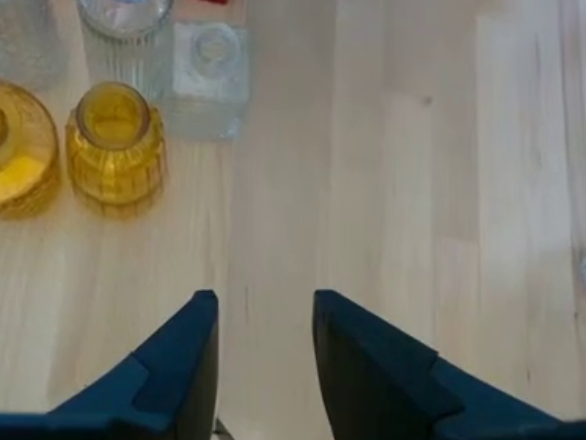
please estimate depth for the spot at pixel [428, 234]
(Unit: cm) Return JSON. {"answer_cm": 46.9}
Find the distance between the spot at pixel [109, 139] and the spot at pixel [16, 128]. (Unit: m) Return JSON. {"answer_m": 0.049}
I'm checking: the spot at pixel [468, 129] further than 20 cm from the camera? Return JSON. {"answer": true}
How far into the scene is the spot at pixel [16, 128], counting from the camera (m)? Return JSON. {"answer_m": 0.240}
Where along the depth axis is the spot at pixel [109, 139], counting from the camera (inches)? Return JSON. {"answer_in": 9.6}
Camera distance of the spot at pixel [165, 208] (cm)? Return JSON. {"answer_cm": 34.9}
